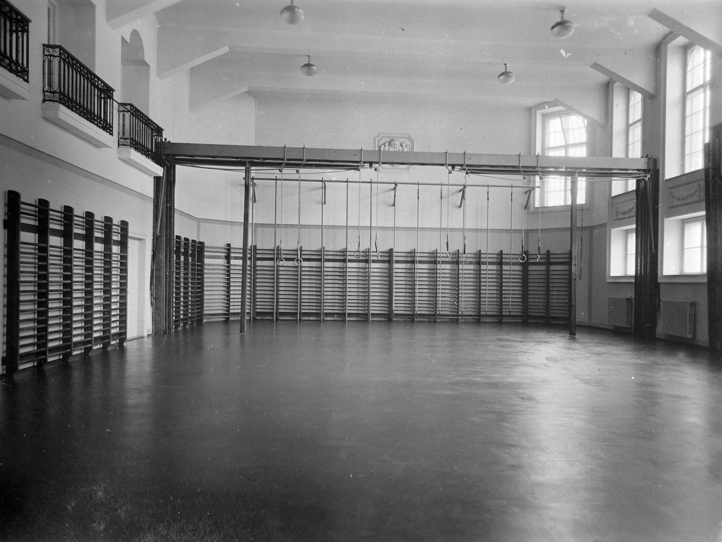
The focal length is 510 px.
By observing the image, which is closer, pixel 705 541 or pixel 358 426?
pixel 705 541

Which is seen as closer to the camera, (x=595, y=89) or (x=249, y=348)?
(x=249, y=348)

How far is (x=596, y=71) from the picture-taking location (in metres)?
10.8

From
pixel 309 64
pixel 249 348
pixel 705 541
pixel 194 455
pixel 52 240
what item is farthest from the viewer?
pixel 309 64

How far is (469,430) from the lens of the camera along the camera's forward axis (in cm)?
339

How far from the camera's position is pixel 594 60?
953 centimetres

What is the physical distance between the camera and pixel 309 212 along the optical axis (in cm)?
1288

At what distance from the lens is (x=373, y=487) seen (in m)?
2.42

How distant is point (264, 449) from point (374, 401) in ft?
4.48

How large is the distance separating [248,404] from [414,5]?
7183 mm

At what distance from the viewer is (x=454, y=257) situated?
13.1m

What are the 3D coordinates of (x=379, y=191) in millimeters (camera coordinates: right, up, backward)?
(466, 2032, -13008)

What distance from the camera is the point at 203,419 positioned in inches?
141

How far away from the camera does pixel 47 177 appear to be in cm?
573

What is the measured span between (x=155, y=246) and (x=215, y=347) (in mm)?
2501

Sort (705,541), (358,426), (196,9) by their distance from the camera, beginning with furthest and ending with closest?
1. (196,9)
2. (358,426)
3. (705,541)

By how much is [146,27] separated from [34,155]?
4213 millimetres

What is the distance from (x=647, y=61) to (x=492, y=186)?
164 inches

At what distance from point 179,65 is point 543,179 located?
28.1 ft

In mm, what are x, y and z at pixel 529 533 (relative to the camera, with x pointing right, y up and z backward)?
(668, -1036, -2016)

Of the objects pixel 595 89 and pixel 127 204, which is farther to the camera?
pixel 595 89

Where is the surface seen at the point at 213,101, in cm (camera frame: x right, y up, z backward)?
(-322, 368, -1112)

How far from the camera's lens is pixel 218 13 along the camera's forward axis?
875 cm
